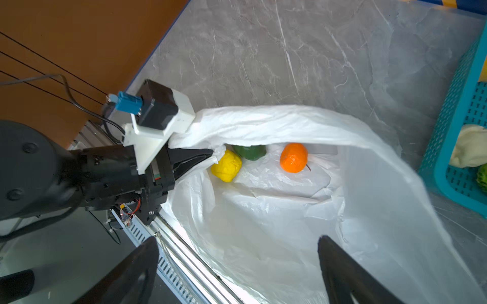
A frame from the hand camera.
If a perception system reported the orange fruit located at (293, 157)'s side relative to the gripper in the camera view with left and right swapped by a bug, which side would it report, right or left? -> Left
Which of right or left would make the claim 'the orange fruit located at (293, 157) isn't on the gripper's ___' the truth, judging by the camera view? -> Left
